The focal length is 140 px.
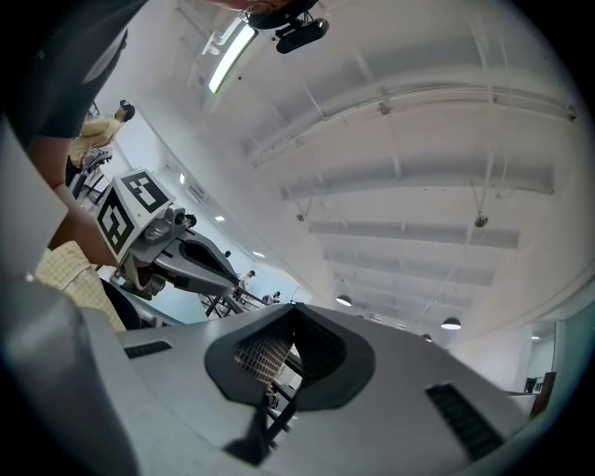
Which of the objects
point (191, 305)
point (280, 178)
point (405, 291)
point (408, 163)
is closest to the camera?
point (191, 305)

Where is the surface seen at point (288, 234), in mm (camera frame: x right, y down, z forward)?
(-312, -27, 4241)

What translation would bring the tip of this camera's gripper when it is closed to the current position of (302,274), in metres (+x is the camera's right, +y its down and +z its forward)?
(0.140, 1.347, 4.774)

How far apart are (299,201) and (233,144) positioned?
219.7 centimetres

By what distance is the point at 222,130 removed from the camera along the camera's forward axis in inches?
100.35

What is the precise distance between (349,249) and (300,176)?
2758mm

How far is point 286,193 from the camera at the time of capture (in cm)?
378.0

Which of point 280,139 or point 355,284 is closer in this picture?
point 280,139

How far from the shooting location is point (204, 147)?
2.415m

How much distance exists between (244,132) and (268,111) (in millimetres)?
882

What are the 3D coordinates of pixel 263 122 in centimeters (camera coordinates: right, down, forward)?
(-66.8, -214.7, 217.3)

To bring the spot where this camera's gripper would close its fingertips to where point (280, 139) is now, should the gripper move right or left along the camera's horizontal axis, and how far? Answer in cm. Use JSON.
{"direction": "left", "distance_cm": 34.6}

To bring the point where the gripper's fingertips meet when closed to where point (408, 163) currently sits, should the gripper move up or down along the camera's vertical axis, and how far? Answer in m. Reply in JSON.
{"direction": "up", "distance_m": 1.196}

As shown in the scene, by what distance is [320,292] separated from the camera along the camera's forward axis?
18.625ft

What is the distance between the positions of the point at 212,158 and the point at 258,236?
2.224 meters

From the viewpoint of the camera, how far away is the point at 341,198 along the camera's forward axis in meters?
3.069

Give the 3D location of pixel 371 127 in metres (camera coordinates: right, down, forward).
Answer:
(1.066, -1.588, 1.615)

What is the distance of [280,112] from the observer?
191.2 centimetres

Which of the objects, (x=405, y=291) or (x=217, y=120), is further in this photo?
(x=405, y=291)

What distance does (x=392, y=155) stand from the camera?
1.777 metres

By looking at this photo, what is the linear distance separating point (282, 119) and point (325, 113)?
2.678 ft

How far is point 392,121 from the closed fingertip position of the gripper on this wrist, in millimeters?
2422

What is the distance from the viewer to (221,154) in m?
2.695

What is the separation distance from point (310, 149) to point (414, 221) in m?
2.601

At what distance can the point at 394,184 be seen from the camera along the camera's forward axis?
6.689 feet

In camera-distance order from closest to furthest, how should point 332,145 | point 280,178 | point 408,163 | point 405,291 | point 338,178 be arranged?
point 408,163 < point 332,145 < point 338,178 < point 280,178 < point 405,291

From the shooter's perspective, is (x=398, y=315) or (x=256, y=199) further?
(x=398, y=315)
